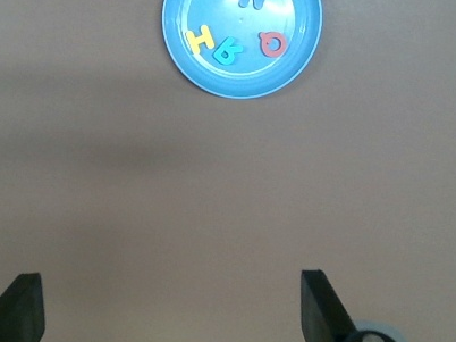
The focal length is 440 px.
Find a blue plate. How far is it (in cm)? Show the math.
Position in the image: (241, 14)
Edges: (162, 17), (321, 17)
Apparent size = 321 - 162 = 159 px
Physical size ~ 19.8 cm
Distance = focal length * physical size / apparent size = 440 * 19.8 / 159 = 54.8 cm
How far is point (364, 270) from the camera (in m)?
0.63
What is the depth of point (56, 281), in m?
0.66
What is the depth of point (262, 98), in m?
0.59
